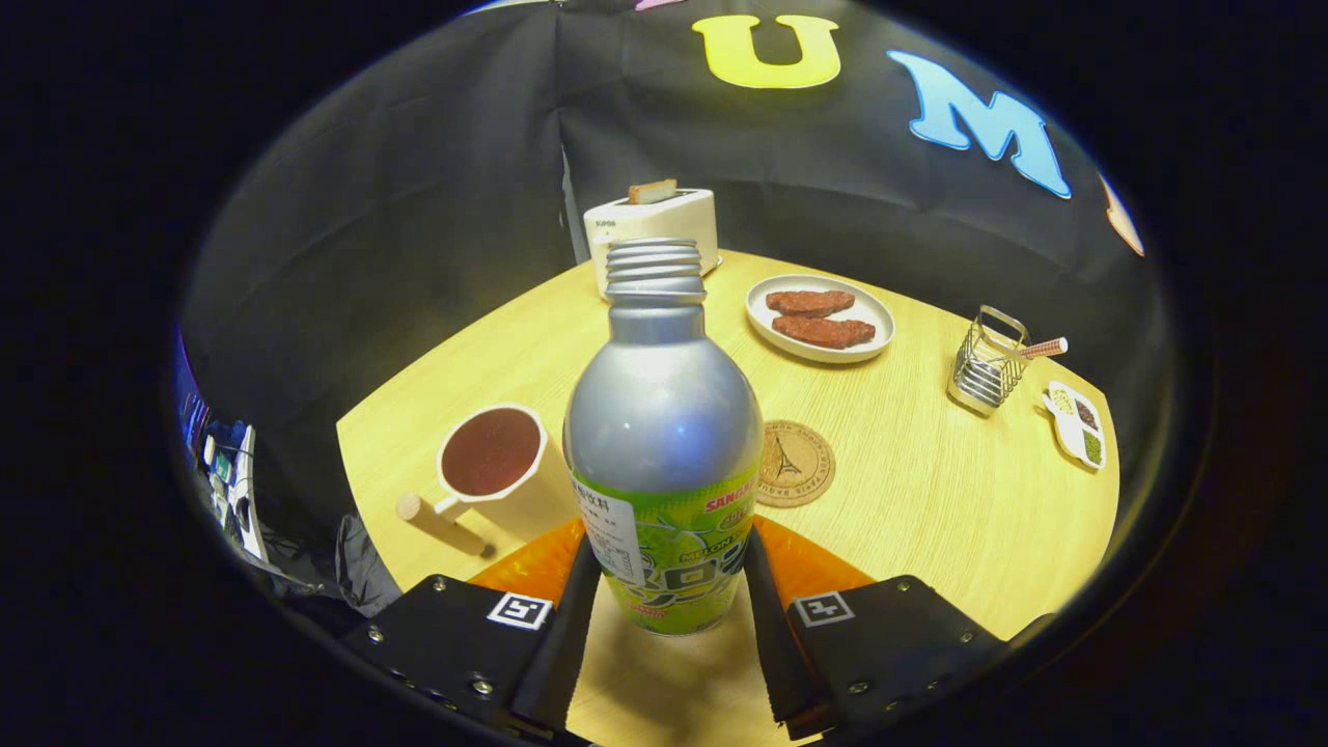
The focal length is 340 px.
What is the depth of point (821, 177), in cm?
44.4
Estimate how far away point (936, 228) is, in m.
0.362
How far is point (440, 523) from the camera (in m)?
0.166
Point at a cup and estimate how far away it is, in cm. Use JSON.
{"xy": [500, 468], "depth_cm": 25.1}
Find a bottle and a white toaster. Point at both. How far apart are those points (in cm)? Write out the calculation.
Bottle: pixel (661, 426), depth ≈ 7.9 cm
White toaster: pixel (680, 216), depth ≈ 43.1 cm
Offset in the image plane ≈ 29.2 cm
Depth offset = 43.1 − 7.9 = 35.2 cm
Straight-line distance = √(offset in the image plane² + depth offset²) = √(29.2² + 35.2²) = 45.7 cm
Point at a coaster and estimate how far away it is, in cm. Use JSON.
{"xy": [800, 458], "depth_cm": 25.9}
